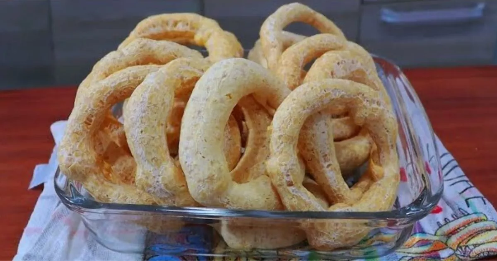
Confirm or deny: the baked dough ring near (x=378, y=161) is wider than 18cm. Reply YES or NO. NO
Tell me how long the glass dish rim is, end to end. 23.3cm
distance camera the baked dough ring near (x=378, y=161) 60.1cm
